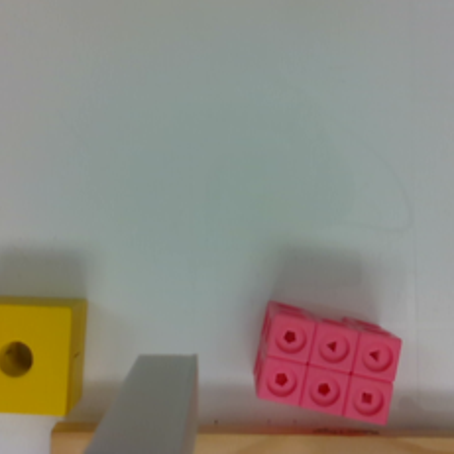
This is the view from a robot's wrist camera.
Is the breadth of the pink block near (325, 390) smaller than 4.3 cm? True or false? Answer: True.
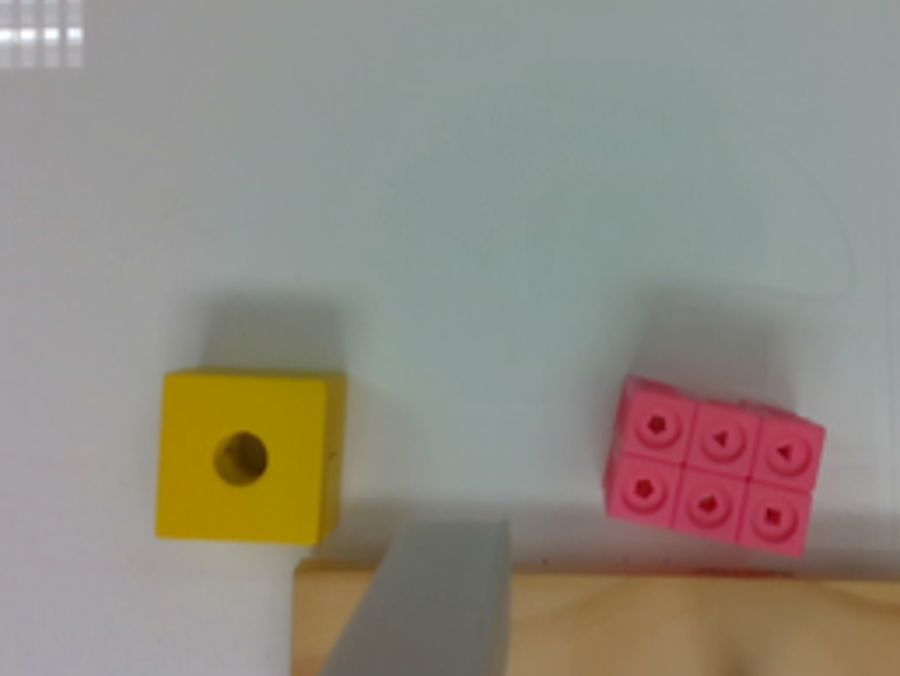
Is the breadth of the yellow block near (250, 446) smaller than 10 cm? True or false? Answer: True.
